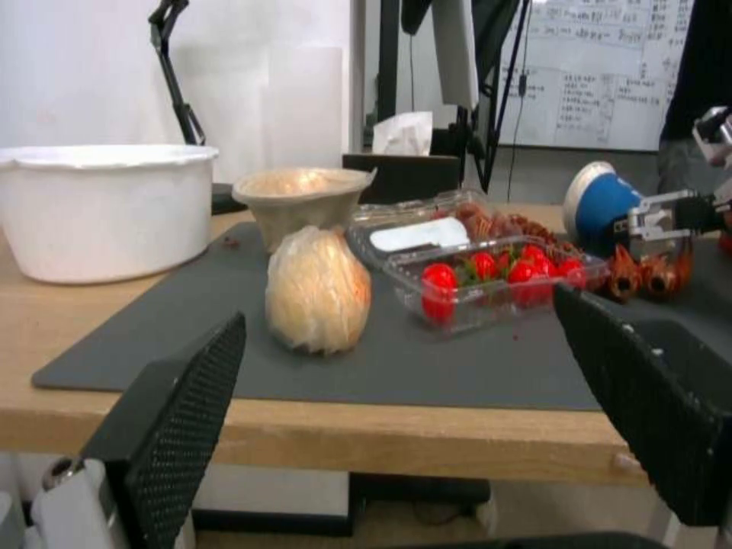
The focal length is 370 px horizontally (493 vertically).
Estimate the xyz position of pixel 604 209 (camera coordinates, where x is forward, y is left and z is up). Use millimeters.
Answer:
(486, -317, 71)

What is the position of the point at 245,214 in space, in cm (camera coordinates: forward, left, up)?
(65.9, 21.3, 8.8)

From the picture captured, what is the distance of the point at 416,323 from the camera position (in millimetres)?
307

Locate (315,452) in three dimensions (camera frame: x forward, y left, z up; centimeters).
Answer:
(20.3, 2.7, -7.1)

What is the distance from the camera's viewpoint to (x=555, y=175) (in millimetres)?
2709

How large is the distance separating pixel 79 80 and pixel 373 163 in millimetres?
646

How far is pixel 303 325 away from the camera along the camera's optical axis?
0.803 feet

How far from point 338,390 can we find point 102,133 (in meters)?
0.85

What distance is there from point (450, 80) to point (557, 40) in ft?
4.40

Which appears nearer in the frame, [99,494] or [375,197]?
[99,494]

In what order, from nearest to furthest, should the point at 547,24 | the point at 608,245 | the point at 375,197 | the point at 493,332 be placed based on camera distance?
the point at 493,332 < the point at 608,245 < the point at 375,197 < the point at 547,24

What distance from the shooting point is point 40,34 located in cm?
75.9

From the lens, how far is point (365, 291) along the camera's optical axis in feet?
0.89

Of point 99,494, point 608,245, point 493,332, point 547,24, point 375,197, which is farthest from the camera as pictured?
point 547,24

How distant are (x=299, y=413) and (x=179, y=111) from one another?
0.62 meters

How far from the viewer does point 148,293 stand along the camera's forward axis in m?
0.35

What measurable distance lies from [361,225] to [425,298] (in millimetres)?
156

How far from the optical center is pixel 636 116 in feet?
7.96

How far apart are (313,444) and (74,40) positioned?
36.05 inches

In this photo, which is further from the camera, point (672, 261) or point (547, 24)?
point (547, 24)

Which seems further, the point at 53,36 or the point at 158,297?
the point at 53,36

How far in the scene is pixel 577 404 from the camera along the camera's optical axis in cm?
22.2

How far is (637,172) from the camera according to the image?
2.54 m
